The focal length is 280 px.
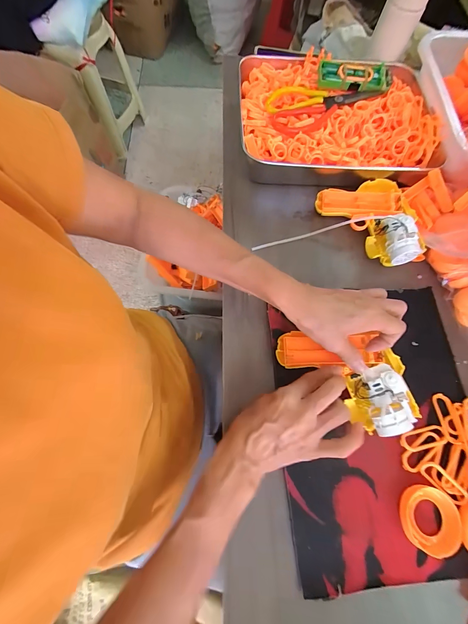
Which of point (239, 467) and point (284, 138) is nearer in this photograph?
point (239, 467)

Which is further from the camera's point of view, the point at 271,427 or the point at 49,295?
the point at 271,427

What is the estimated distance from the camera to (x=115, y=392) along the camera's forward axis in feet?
0.690

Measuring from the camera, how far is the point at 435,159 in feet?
1.416

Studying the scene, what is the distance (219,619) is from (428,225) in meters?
0.690

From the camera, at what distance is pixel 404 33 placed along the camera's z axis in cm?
46.8

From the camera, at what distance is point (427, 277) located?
391 millimetres

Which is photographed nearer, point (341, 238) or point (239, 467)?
point (239, 467)

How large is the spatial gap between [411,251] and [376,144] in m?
0.200

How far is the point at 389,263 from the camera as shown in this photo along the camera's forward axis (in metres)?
0.395

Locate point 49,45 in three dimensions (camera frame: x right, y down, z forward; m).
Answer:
(-0.677, -0.978, 1.011)

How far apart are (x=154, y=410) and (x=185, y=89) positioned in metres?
2.016

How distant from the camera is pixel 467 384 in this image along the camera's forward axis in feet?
1.125

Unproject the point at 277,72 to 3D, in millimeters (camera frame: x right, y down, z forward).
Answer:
(73, -404, 465)

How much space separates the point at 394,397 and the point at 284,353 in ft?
0.402

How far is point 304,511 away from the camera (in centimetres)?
28.4

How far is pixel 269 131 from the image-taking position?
409 millimetres

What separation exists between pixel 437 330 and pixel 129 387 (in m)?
0.378

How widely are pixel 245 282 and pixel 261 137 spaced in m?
0.270

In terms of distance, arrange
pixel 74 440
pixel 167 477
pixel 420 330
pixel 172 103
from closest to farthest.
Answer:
pixel 74 440, pixel 167 477, pixel 420 330, pixel 172 103

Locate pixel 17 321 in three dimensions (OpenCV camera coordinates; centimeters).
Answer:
(-11.9, 0.5, 15.1)

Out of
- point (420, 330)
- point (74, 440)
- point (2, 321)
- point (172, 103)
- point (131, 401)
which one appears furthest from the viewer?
point (172, 103)

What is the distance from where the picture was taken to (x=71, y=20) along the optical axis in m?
0.955
